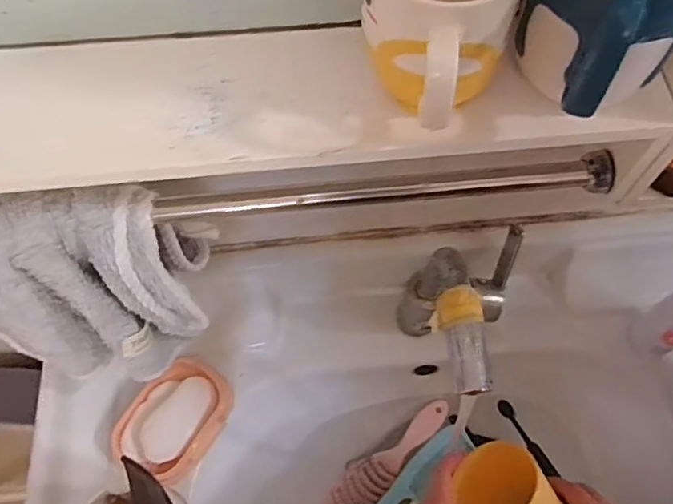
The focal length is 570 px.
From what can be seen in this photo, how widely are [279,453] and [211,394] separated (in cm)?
13.0

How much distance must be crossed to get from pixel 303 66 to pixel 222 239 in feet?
1.045

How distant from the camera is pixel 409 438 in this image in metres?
0.711

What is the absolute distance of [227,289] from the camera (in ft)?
2.096

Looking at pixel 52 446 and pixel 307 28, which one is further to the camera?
pixel 52 446

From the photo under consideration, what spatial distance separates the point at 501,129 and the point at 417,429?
0.493 m

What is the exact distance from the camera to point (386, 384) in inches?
28.44

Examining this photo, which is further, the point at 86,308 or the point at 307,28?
the point at 86,308

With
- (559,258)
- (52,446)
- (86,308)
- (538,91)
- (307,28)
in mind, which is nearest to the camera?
(538,91)

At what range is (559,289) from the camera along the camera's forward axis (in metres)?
0.665

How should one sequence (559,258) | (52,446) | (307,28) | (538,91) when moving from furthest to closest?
(559,258) → (52,446) → (307,28) → (538,91)

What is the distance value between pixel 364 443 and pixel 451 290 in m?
0.359

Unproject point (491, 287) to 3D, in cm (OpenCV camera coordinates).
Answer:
(17.0, 3.8, 60.4)

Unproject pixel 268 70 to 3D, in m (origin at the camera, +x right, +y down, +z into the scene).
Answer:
(-0.039, -0.109, 0.342)

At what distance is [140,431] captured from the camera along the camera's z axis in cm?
61.0

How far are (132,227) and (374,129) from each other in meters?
0.177

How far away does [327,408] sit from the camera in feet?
2.359

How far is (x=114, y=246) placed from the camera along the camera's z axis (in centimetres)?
38.6

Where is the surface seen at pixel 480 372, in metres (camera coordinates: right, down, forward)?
(0.106, 0.087, 0.408)

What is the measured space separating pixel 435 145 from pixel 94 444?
50.3cm

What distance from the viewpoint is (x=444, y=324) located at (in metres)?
0.429

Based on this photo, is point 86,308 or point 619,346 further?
point 619,346

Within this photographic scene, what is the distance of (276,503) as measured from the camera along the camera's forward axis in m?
0.677
